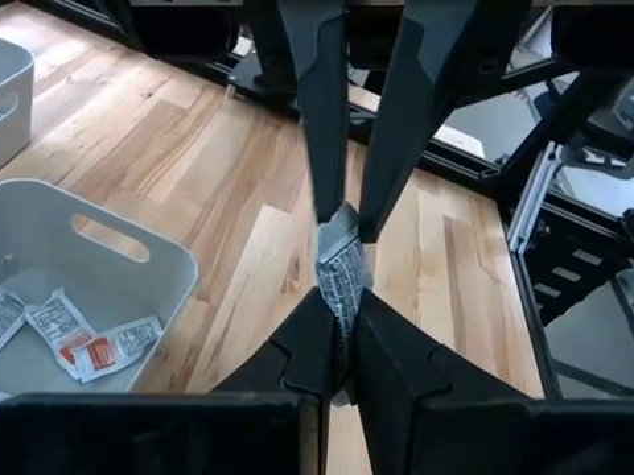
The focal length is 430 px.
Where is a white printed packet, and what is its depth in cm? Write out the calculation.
Position in the image: (116, 348)
Edges: (112, 330), (126, 366)
Span in the image = √((126 - 112)² + (366 - 330)²) = 39 px
Actual span ≈ 2.7 cm
Distance = focal length · actual span / span in the image = 430 · 2.7 / 39 = 29.8 cm
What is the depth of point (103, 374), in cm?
27.9
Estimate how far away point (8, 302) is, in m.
0.282
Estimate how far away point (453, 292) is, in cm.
45.9
